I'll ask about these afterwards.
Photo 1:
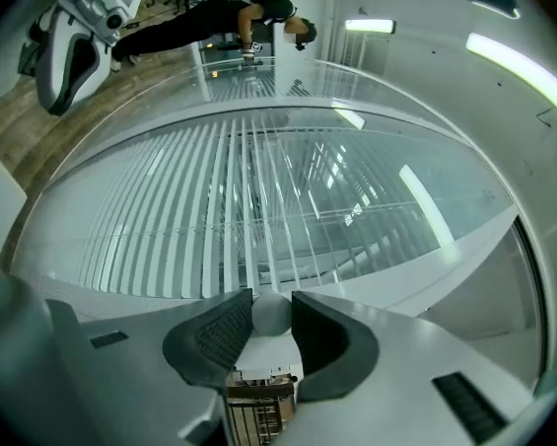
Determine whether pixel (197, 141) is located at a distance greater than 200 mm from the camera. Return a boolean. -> True
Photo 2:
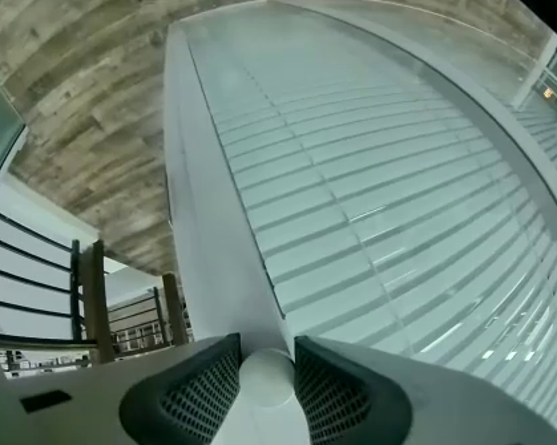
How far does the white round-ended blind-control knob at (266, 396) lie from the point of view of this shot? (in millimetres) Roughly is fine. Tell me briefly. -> About 90 mm.
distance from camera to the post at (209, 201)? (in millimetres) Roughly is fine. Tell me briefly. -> Close to 148 mm.
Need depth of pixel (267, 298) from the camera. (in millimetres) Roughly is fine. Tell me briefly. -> Estimated at 114 mm.
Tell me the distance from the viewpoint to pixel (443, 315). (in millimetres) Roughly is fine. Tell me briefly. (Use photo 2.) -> Roughly 128 mm.
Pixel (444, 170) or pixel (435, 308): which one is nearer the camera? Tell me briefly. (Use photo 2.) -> Pixel (435, 308) is the nearer one.
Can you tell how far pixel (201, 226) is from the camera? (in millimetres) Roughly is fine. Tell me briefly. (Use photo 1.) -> Looks like 174 mm.
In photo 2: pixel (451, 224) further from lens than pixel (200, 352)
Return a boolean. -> True
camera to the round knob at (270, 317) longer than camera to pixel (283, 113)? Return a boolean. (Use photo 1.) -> False
